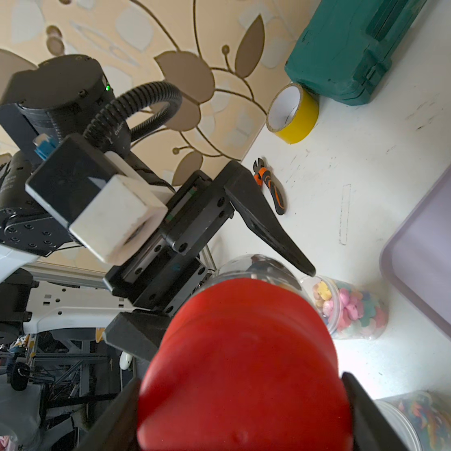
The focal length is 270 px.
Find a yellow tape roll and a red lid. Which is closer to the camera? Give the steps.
Yellow tape roll: pixel (294, 109), depth ~ 51.8 cm
Red lid: pixel (245, 419), depth ~ 7.6 cm
Compare the depths: 7.6 < 51.8
Answer: red lid
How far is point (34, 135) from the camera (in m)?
0.202
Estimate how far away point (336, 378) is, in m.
0.082
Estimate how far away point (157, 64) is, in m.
0.546
